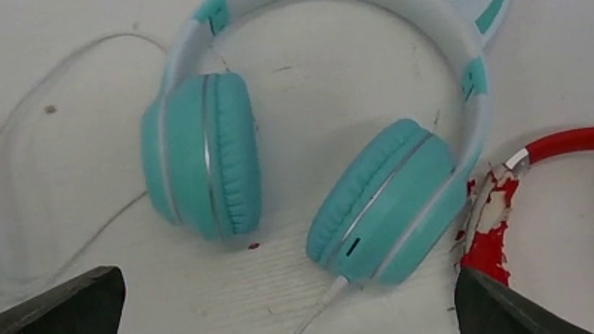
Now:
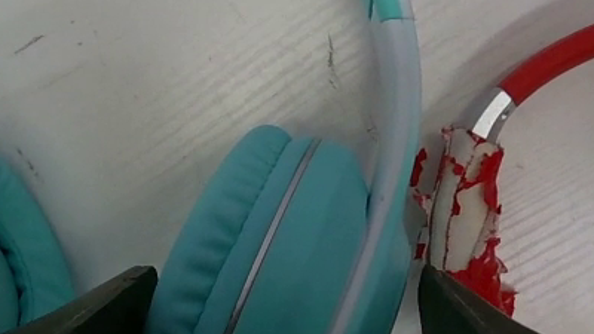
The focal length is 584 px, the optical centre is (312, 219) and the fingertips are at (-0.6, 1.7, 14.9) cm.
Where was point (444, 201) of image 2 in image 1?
[483, 195]
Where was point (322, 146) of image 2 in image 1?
[432, 137]
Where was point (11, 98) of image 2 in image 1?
[261, 92]
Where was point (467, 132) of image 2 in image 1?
[502, 164]
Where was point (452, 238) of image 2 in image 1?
[483, 215]
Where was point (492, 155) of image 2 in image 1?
[513, 180]
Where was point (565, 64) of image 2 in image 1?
[558, 149]
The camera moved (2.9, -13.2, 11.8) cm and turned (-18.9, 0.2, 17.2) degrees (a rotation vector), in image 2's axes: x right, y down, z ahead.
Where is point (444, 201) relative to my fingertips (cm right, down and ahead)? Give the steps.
Same point in image 1: (483, 195)
Lens distortion: small
Without the rotation = (483, 195) rotated by (18.9, -0.2, -17.2) degrees = (449, -61)
Parallax in y = -61 - 201 = -262 px
Pixels from centre = -61 - 219 = -280 px
Depth = (focal length * move down - pixels from centre * move ahead) / parallax = (584 * (-13.2) - (-280) * 11.8) / (-262) = (-7708.8 - (-3304)) / (-262) = -4404.8 / (-262) = 16.8 cm
Right of the camera = (x - centre x) * depth / focal length = (444 - 312) * 16.8 / 584 = 3.8 cm
Down from the camera = (y - centre y) * depth / focal length = (201 - 219) * 16.8 / 584 = -0.5 cm
Offset = (right, down, depth) - fingertips = (3.8, -0.5, 16.8) - (-0.6, 1.7, 14.9) = (4.4, -2.2, 1.9) cm
Between the fingers? no
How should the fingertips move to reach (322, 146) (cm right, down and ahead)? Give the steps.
Same point in image 1: (432, 137)
Lens distortion: small
Without the rotation = (432, 137) rotated by (18.9, -0.2, -17.2) degrees = (380, -111)
Parallax in y = -111 - 146 = -257 px
Pixels from centre = -111 - 219 = -330 px
Depth = (focal length * move down - pixels from centre * move ahead) / parallax = (584 * (-13.2) - (-330) * 11.8) / (-257) = (-7708.8 - (-3894)) / (-257) = -3814.8 / (-257) = 14.8 cm
Right of the camera = (x - centre x) * depth / focal length = (322 - 312) * 14.8 / 584 = 0.3 cm
Down from the camera = (y - centre y) * depth / focal length = (146 - 219) * 14.8 / 584 = -1.9 cm
Offset = (right, down, depth) - fingertips = (0.3, -1.9, 14.8) - (-0.6, 1.7, 14.9) = (0.9, -3.6, -0.1) cm
Between the fingers? no
